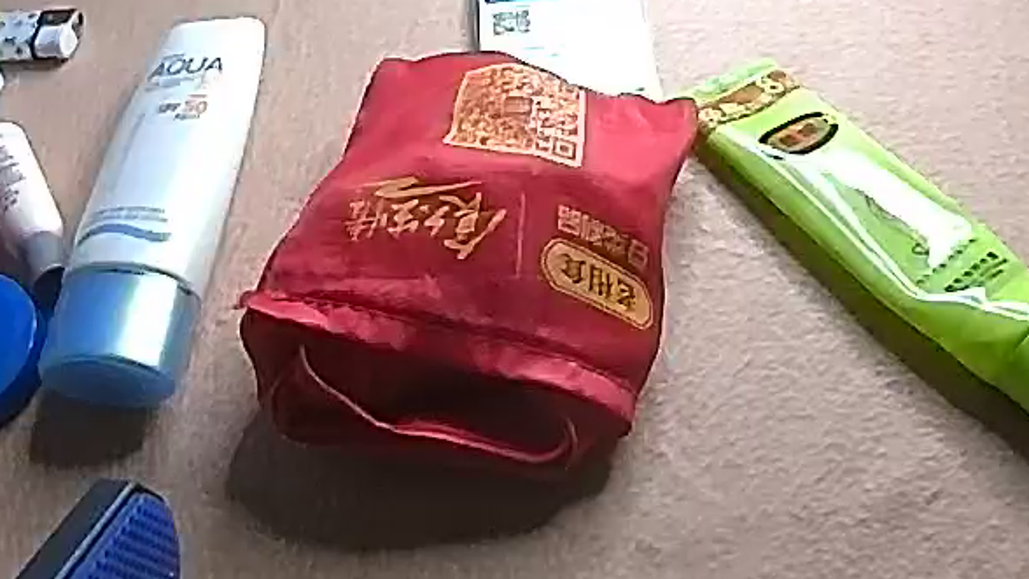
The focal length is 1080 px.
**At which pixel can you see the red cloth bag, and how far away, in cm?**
(475, 259), 25.9 cm

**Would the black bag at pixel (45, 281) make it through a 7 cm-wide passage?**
not in view

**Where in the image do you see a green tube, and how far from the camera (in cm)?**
(895, 233), 29.9 cm

